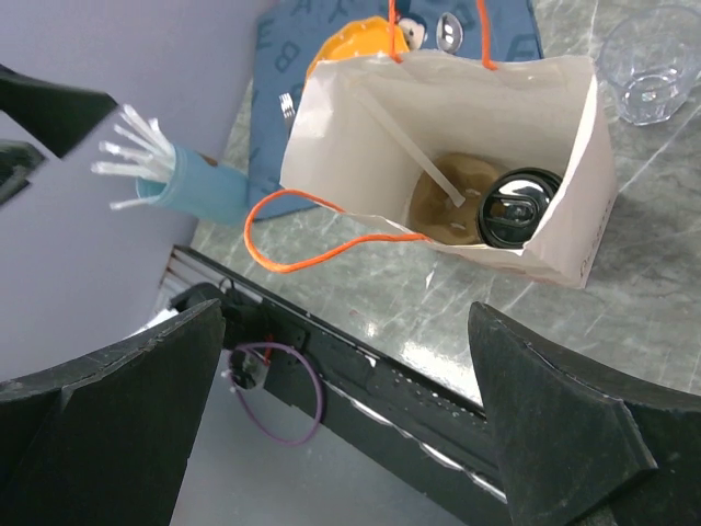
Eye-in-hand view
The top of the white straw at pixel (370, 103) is 229 mm above the table.
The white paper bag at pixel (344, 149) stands 268 mm high.
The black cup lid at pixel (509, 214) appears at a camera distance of 397 mm.
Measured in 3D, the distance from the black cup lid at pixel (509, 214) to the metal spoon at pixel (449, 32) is 331 mm.
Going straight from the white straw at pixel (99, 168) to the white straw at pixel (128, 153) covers 49 mm.
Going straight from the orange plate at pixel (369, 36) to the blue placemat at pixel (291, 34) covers 192 mm.
